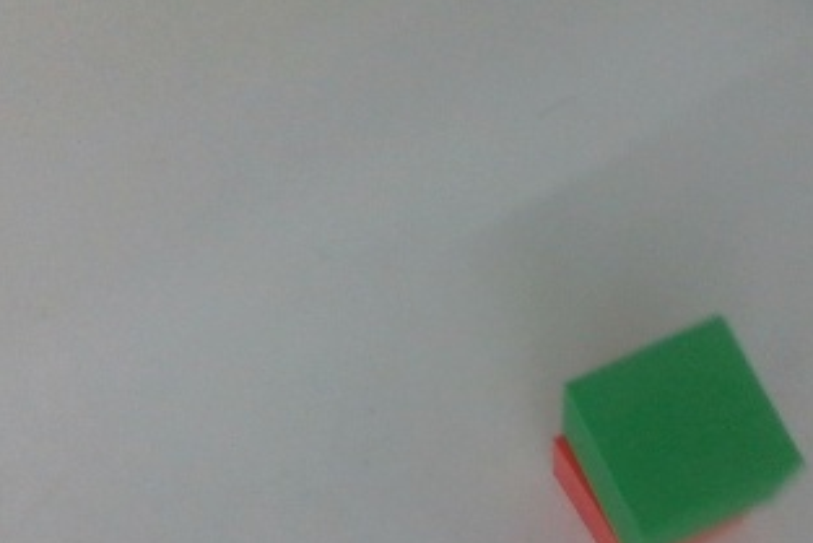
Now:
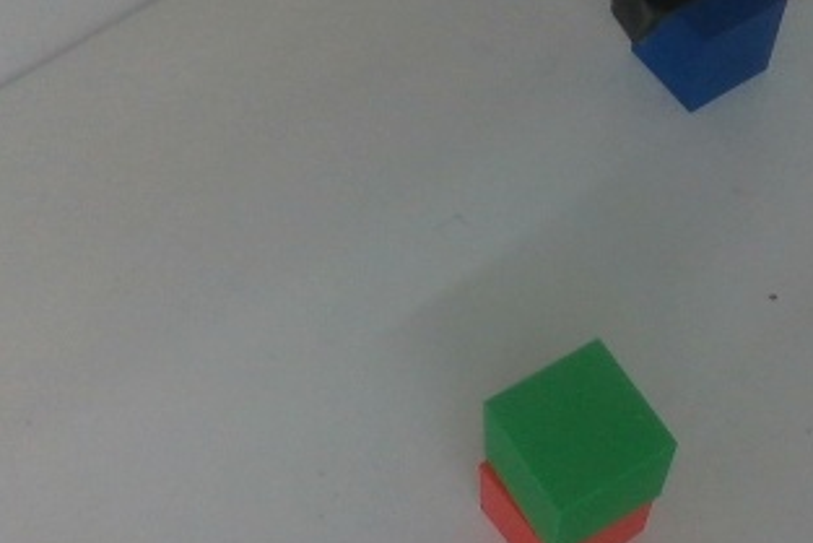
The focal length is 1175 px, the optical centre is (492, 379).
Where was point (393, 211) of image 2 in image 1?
[490, 83]
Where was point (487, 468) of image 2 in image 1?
[562, 444]
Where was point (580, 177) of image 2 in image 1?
[723, 59]
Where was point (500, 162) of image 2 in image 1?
[625, 30]
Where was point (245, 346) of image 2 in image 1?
[299, 238]
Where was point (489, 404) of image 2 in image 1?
[571, 385]
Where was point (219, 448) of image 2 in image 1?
[258, 361]
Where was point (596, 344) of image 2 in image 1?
[714, 320]
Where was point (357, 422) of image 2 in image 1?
[420, 346]
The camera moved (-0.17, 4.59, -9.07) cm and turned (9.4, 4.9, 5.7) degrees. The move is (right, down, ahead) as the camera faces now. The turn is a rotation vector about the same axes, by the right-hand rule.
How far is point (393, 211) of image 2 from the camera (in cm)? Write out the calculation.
In image 1: (490, 83)
Lens distortion: small
With the camera's turn undone = (490, 83) rotated by (-9.4, -4.9, -5.7) degrees = (371, 287)
Shift in y = 287 - 211 = 76 px
Pixels from centre = 287 - 379 = -92 px
Depth = (focal length * move down - pixels from centre * move ahead) / shift = (1175 * 4.59 - (-92) * (-9.07)) / 76 = (5393.25 - 834.44) / 76 = 4558.81 / 76 = 60.0 cm
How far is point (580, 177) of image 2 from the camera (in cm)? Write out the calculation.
In image 1: (723, 59)
Lens distortion: small
With the camera's turn undone = (723, 59) rotated by (-9.4, -4.9, -5.7) degrees = (593, 246)
Shift in y = 246 - 177 = 69 px
Pixels from centre = 246 - 379 = -133 px
Depth = (focal length * move down - pixels from centre * move ahead) / shift = (1175 * 4.59 - (-133) * (-9.07)) / 69 = (5393.25 - 1206.31) / 69 = 4186.94 / 69 = 60.7 cm
